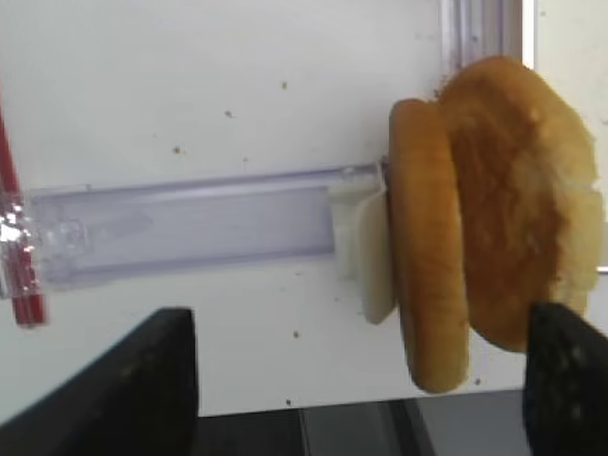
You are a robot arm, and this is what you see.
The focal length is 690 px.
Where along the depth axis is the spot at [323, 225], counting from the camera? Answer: 10.2 in
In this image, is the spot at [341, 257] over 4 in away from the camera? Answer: yes
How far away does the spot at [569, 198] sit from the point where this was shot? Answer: 6.5 in
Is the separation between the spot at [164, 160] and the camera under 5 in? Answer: no
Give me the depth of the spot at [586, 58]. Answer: 9.2 in
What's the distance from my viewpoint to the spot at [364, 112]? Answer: 9.6 in
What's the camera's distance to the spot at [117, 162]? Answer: 10.0 in
